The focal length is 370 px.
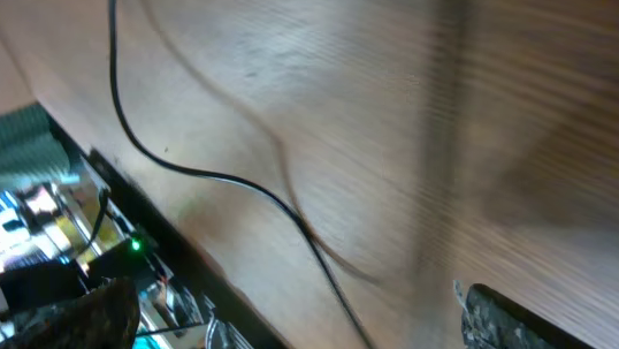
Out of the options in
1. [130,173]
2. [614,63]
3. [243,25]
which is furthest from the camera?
[130,173]

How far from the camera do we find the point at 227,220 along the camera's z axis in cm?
26.6

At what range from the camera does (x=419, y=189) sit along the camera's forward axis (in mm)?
118

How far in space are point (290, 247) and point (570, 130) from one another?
6.11 inches

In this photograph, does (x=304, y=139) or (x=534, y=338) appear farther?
(x=304, y=139)

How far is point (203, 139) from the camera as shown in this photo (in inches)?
8.76

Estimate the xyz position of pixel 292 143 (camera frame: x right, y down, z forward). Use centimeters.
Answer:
(-0.7, -1.3, 15.6)

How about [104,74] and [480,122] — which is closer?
[480,122]

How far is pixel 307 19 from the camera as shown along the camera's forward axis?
114 millimetres

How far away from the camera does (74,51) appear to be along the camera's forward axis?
0.340m

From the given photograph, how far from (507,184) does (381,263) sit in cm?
7.1

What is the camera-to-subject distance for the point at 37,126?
57.76 inches

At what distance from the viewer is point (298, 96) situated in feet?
0.446

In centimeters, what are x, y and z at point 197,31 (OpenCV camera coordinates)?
(-5.0, -6.4, 16.4)

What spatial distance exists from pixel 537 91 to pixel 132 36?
0.719 ft

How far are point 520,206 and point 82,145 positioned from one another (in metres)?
0.665

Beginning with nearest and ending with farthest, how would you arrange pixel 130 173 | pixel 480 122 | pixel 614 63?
pixel 614 63
pixel 480 122
pixel 130 173

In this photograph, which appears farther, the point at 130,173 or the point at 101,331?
the point at 130,173

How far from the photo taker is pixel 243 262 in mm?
288

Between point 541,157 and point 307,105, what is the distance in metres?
0.076

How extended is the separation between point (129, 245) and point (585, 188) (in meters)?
0.426

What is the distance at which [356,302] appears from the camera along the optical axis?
7.39 inches

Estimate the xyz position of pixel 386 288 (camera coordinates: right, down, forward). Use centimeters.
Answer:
(3.3, 4.9, 16.1)
